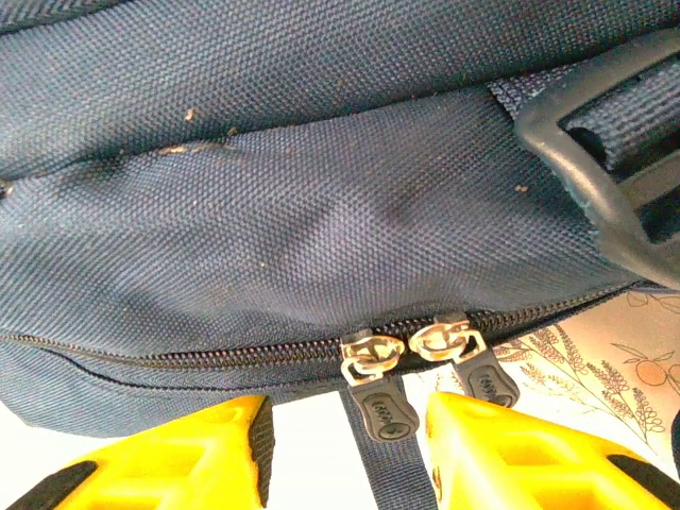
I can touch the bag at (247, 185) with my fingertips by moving 2.1 centimeters left, 4.9 centimeters up and 1.4 centimeters forward.
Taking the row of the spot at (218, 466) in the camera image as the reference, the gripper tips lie above it.
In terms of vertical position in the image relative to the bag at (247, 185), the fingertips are further down.
